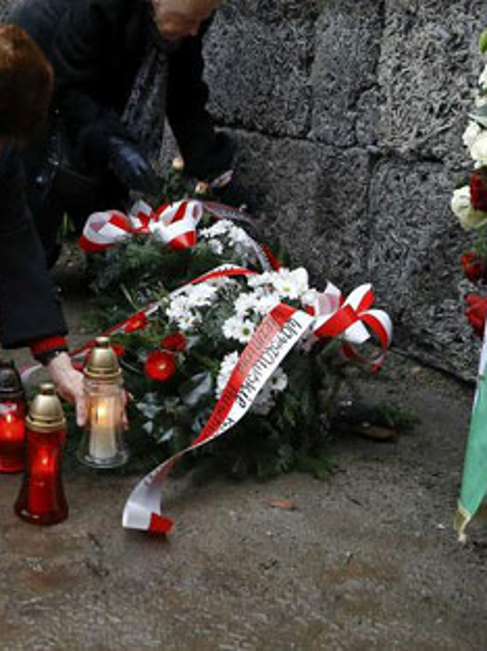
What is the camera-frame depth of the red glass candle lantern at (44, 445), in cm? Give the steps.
Edges: (41, 385), (40, 525)
True size across the line of sight ≈ 31.8 cm
Size in pixels = √((41 − 40)² + (525 − 385)²) = 140 px
Focal length ≈ 1210 px
Distance = focal length × true size / size in pixels = 1210 × 31.8 / 140 = 274.8 cm
